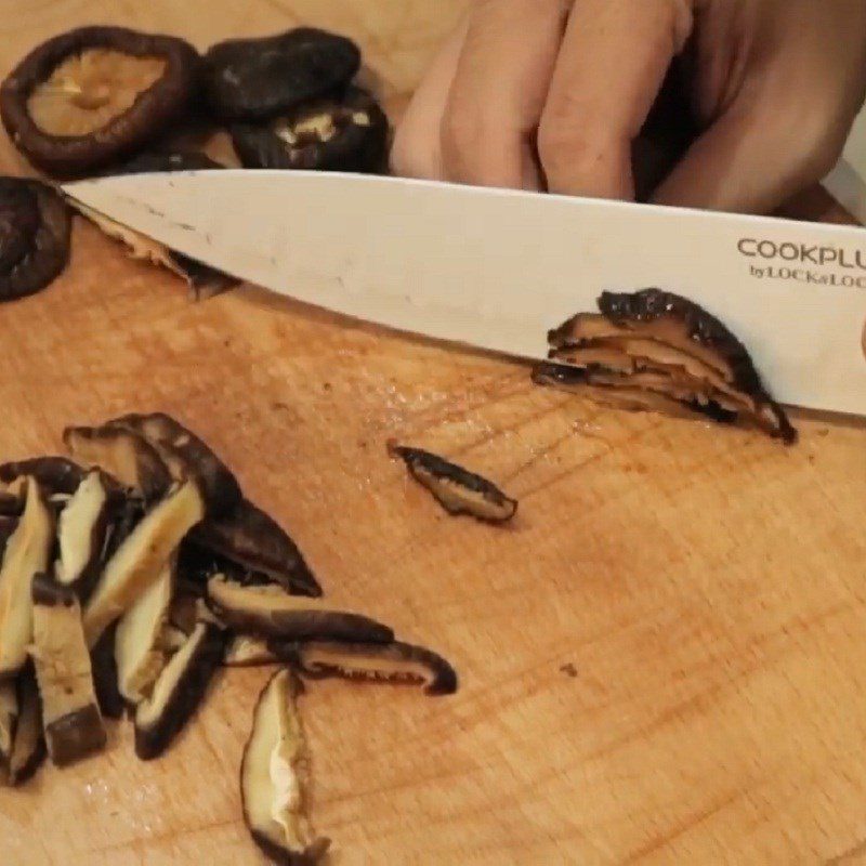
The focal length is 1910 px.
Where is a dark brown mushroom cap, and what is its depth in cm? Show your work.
Location: (319, 136)
Opposite edges: (235, 147), (388, 128)
Size in pixels = √((388 - 235)² + (147 - 128)²) = 154 px
Actual size ≈ 3.6 cm
Distance = focal length · actual size / size in pixels = 1910 · 3.6 / 154 = 44.6 cm
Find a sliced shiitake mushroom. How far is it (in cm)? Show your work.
Location: (665, 361)
Opposite edges: (552, 330), (792, 428)
Size in pixels = √((792 - 552)² + (428 - 330)²) = 259 px
Actual size ≈ 5.4 cm
Distance = focal length · actual size / size in pixels = 1910 · 5.4 / 259 = 39.8 cm
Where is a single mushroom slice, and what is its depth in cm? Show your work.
Location: (64, 674)
Opposite edges: (47, 575), (77, 759)
Size in pixels = √((77 - 47)² + (759 - 575)²) = 186 px
Actual size ≈ 3.5 cm
Distance = focal length · actual size / size in pixels = 1910 · 3.5 / 186 = 35.9 cm
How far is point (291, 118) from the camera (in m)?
0.447
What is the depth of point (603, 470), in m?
0.405
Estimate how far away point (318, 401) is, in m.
0.418
